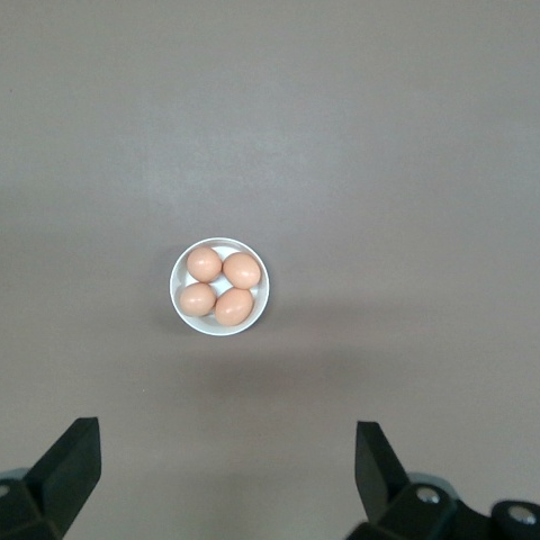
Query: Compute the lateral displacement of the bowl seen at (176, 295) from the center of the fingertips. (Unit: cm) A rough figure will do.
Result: 9 to the left
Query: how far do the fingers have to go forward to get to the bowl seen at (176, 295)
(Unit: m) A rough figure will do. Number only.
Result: 0.37
